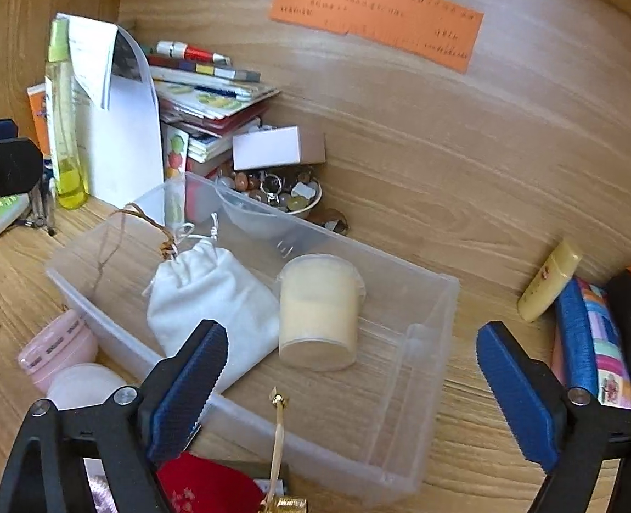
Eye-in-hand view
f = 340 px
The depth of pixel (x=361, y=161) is 35.0 cm.
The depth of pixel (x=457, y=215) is 34.2 cm.
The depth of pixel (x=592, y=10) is 16.3 cm.
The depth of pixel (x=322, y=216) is 37.1 cm.
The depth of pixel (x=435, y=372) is 17.7 cm.
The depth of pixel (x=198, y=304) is 22.7 cm.
